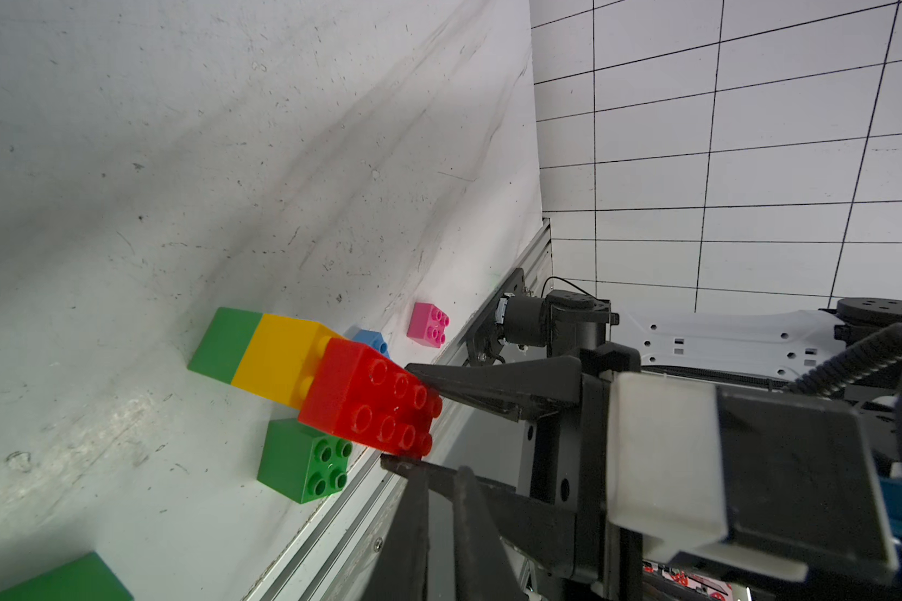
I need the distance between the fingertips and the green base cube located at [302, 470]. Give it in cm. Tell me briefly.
That's about 13.0 cm.
